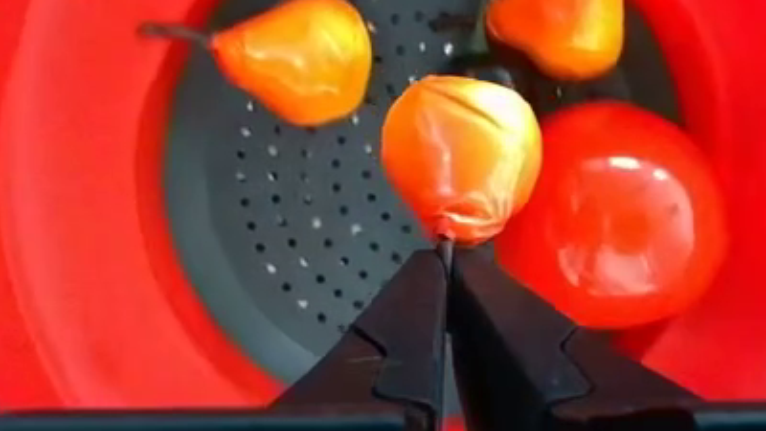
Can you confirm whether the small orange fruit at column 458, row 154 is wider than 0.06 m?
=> no
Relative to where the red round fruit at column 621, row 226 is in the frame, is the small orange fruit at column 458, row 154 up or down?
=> up
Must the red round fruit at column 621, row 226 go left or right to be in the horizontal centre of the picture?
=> left
